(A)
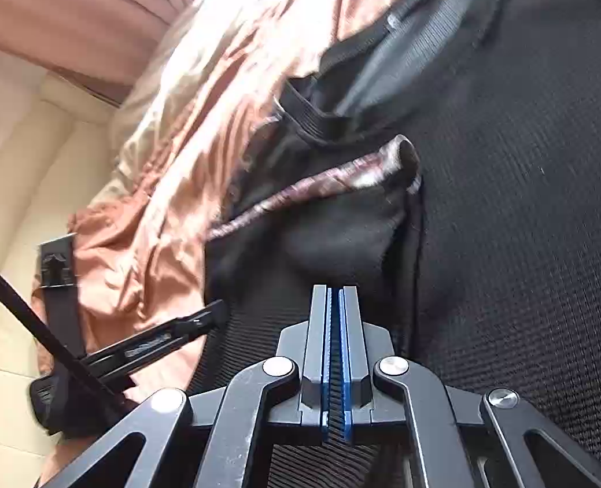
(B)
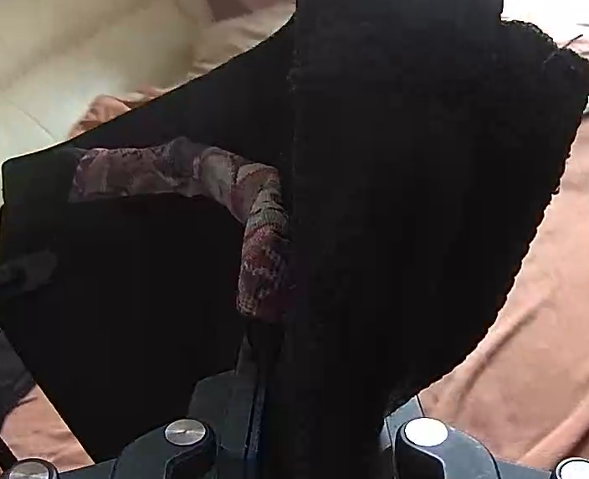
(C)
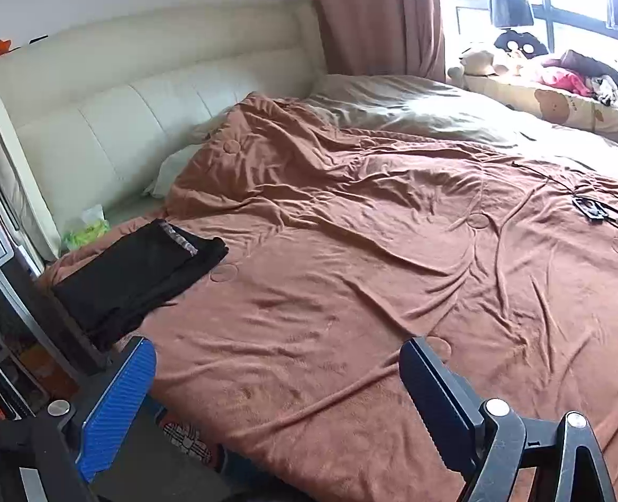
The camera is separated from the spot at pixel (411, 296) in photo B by 0.082 metres.
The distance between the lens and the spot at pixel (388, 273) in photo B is 0.080 metres.
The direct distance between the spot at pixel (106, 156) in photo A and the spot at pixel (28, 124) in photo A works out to 0.432 metres.
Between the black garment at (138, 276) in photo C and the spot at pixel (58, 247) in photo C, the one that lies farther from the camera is the spot at pixel (58, 247) in photo C.
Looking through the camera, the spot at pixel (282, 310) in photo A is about 0.237 metres away.
